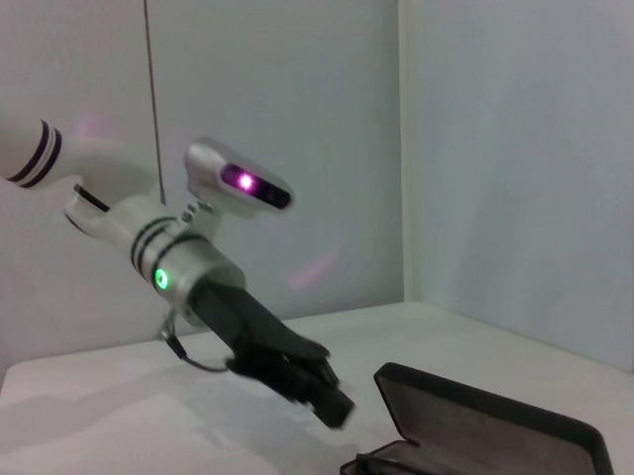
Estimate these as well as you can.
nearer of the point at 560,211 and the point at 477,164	the point at 560,211
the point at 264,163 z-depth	0.869 m
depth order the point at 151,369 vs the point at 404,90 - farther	the point at 404,90
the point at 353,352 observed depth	0.756 m
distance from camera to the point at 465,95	0.838 m
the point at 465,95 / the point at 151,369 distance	0.549 m
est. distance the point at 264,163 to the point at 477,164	0.302 m
